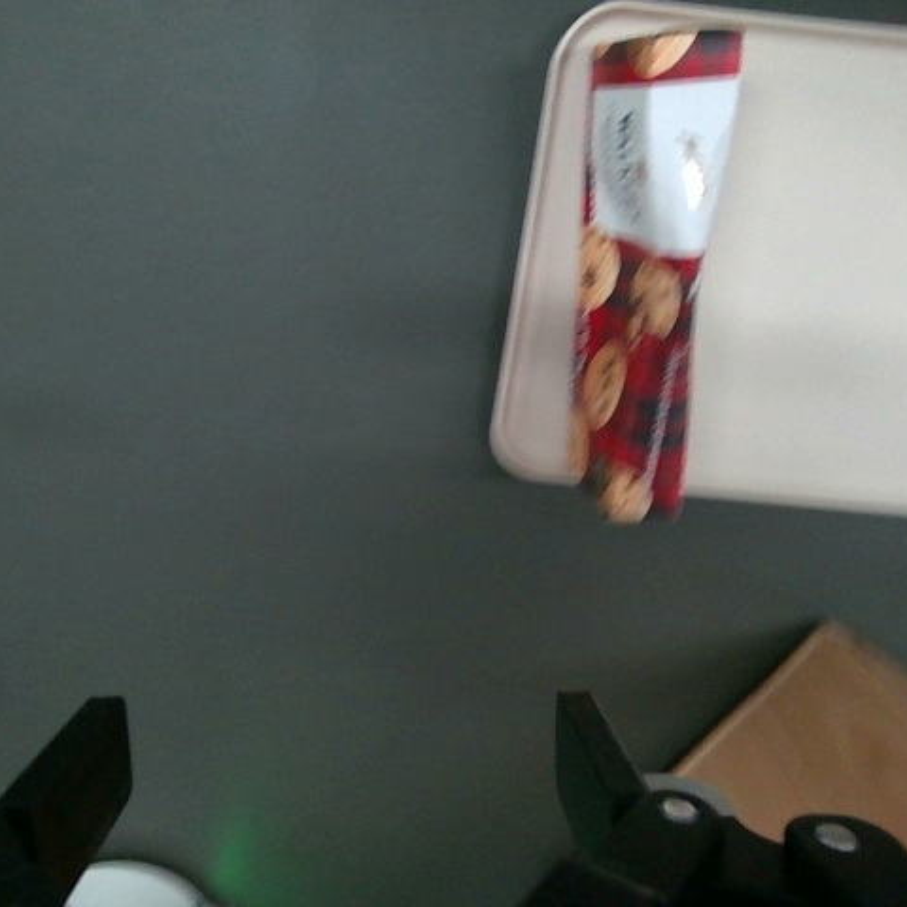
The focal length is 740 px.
Q: Measure the gap from the fingertips to the box at x=647, y=322. Roughly is fine.
A: 28cm
Q: How far is the tray at x=858, y=286 from the fingertips, broken down into sideways, up-down and forward-back? Roughly is fine.
A: right by 29cm, up by 11cm, forward by 29cm
